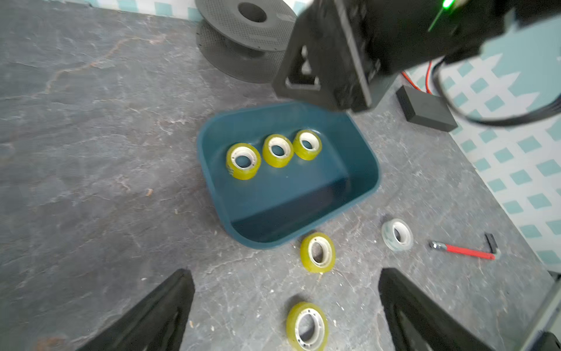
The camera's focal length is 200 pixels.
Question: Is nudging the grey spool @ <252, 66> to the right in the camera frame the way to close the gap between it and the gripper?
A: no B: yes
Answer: B

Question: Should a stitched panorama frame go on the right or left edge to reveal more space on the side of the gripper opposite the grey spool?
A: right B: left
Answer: A

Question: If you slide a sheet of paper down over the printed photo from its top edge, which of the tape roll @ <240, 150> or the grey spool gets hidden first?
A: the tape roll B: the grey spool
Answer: B

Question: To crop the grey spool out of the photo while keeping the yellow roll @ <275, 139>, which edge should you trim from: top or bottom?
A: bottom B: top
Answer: B

